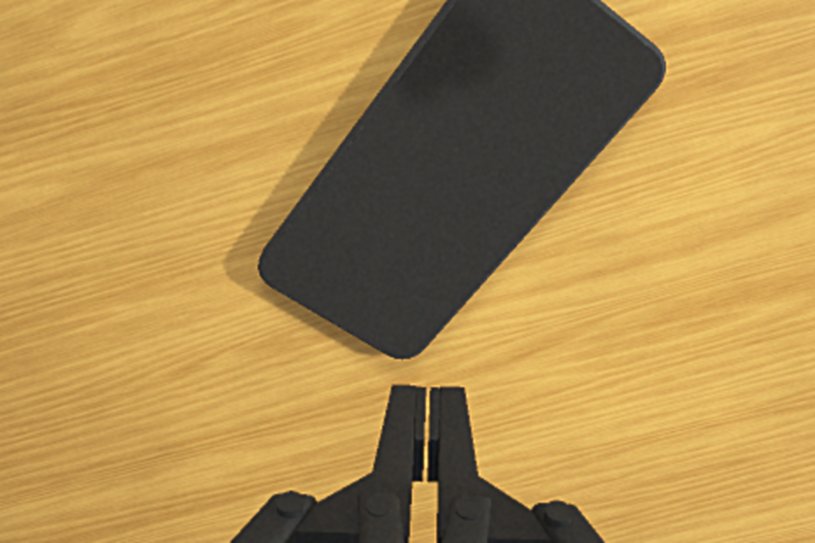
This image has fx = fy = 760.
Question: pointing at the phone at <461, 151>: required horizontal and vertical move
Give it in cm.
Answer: right by 0.9 / up by 1.4

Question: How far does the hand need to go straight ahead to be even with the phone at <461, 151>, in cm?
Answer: 11.6

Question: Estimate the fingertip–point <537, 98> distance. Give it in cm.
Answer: 12.6

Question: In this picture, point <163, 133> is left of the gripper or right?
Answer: left

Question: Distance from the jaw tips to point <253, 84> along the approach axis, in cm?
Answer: 12.2

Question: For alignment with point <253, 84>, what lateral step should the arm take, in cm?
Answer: left by 6.2

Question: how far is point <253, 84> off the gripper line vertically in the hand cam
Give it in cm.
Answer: up by 3.6

